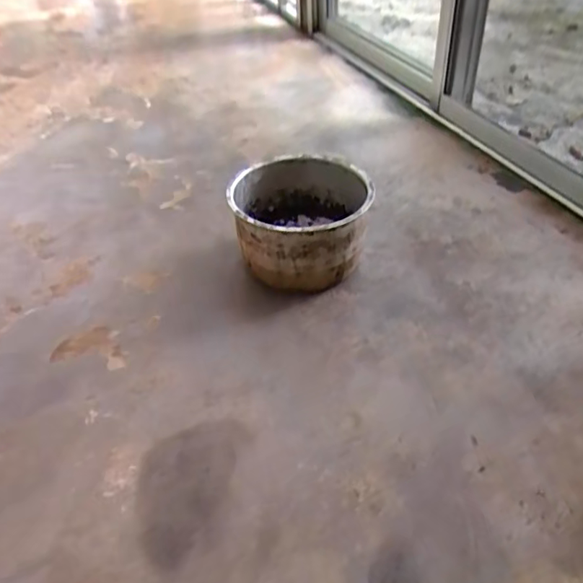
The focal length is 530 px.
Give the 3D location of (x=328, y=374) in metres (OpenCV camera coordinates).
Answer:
(0.049, 0.109, 0.699)

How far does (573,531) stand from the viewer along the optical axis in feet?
1.745

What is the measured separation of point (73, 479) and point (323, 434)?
0.289 meters

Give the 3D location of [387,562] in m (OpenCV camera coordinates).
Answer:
(0.093, 0.265, 0.519)

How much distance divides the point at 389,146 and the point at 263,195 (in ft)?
1.269

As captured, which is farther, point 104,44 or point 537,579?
point 104,44

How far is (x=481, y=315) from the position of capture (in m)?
0.763

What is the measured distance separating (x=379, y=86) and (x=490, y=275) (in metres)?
0.763

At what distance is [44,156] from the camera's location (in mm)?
1170

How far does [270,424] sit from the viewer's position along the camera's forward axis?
64.1cm

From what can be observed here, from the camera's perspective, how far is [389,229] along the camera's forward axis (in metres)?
0.934

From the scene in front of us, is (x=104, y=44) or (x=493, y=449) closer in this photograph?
(x=493, y=449)

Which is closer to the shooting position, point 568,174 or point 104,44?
point 568,174

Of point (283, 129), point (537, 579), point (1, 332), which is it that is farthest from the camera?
point (283, 129)

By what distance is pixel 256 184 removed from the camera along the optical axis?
90.3cm

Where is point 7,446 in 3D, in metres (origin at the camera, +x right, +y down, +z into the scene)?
(-0.341, 0.186, 0.638)

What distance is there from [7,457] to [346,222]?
51.3 centimetres

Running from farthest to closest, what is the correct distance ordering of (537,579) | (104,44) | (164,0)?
(164,0) > (104,44) > (537,579)

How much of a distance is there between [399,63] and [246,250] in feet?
2.717

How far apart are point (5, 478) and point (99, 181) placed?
2.133 ft

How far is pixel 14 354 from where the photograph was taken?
73.8 centimetres

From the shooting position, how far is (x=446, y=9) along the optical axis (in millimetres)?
1094

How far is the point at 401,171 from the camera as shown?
3.561ft
